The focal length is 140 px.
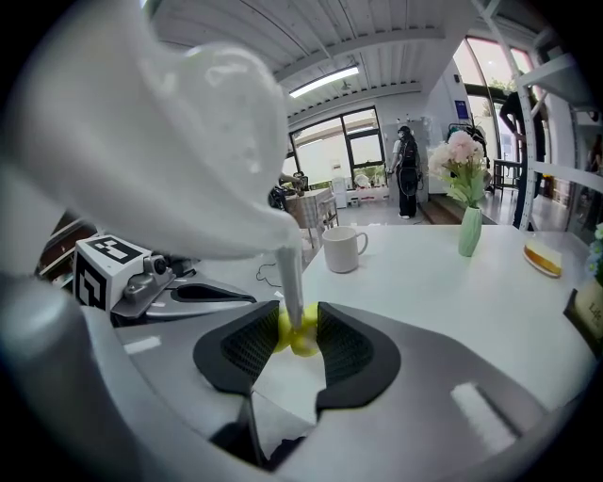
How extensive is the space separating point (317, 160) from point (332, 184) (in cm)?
97.7

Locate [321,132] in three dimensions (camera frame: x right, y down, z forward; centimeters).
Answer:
(56.2, -295.4, 350.1)

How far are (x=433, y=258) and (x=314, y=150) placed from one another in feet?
14.216

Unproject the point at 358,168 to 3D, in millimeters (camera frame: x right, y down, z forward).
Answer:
(1558, -1870, 3546)

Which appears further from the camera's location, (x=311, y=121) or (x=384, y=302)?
(x=311, y=121)

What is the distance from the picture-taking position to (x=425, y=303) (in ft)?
0.628

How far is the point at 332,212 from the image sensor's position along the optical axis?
191.8 cm

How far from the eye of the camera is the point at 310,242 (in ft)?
7.171

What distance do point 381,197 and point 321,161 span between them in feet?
6.332

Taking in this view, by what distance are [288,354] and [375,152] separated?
4.329 m

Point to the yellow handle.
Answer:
(298, 336)

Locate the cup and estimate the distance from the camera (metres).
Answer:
[344, 249], 0.302 metres

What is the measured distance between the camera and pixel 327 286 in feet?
1.006

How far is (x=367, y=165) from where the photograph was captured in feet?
11.191

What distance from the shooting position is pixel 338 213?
130.18 inches

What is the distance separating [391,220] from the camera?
230.0cm

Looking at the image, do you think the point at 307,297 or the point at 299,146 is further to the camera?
the point at 299,146

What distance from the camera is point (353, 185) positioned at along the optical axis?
3.710 m

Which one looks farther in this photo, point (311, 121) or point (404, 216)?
point (311, 121)
